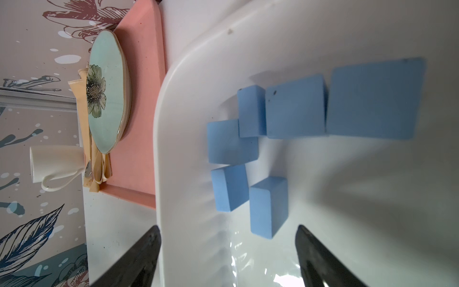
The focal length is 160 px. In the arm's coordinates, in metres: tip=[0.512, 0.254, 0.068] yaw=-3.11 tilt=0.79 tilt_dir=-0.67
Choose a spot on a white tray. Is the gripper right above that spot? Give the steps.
White tray: pixel (373, 198)
Going straight down, the gripper lands at: (264, 208)
Gap right in the image ≈ 0.068 m
Gap up in the image ≈ 0.021 m
Image right, in the arm's axes = (cos(yaw), sin(yaw)) = (cos(-3.11), sin(-3.11)) = (-1.000, -0.032)
Image up, in the arm's axes = (-sin(yaw), cos(yaw)) = (0.032, -1.000)
Move = gap right · image right + gap up · image up = 0.068 · (-1.000, -0.032) + 0.021 · (0.032, -1.000) = (-0.067, -0.023) m
Goal = tip + move = (0.512, 0.254) + (-0.067, -0.023) = (0.445, 0.231) m
Distance to move = √((-0.067)² + (-0.023)²) = 0.071 m
Lined up (within 0.02 m)? 0.071 ≥ 0.02, so no
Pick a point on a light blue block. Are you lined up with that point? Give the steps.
Light blue block: pixel (375, 91)
Going straight down, the gripper lands at: (264, 208)
Gap right in the image ≈ 0.065 m
Gap up in the image ≈ 0.070 m
Image right, in the arm's axes = (cos(yaw), sin(yaw)) = (cos(-3.11), sin(-3.11)) = (-1.000, -0.032)
Image up, in the arm's axes = (-sin(yaw), cos(yaw)) = (0.032, -1.000)
Move = gap right · image right + gap up · image up = 0.065 · (-1.000, -0.032) + 0.070 · (0.032, -1.000) = (-0.063, -0.072) m
Goal = tip + move = (0.512, 0.254) + (-0.063, -0.072) = (0.449, 0.182) m
Distance to move = √((-0.063)² + (-0.072)²) = 0.096 m
Lined up (within 0.02 m)? 0.096 ≥ 0.02, so no
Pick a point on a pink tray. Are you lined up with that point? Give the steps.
Pink tray: pixel (129, 184)
Going straight down, the gripper lands at: (264, 208)
Gap right in the image ≈ -0.259 m
Gap up in the image ≈ -0.020 m, ignoring height (the point only appears above the landing spot because of the viewpoint)
Image right, in the arm's axes = (cos(yaw), sin(yaw)) = (cos(-3.11), sin(-3.11)) = (-1.000, -0.032)
Image up, in the arm's axes = (-sin(yaw), cos(yaw)) = (0.032, -1.000)
Move = gap right · image right + gap up · image up = -0.259 · (-1.000, -0.032) + (-0.020) · (0.032, -1.000) = (0.258, 0.028) m
Goal = tip + move = (0.512, 0.254) + (0.258, 0.028) = (0.770, 0.282) m
Distance to move = √(0.258² + 0.028²) = 0.260 m
Lined up (within 0.02 m)? 0.260 ≥ 0.02, so no
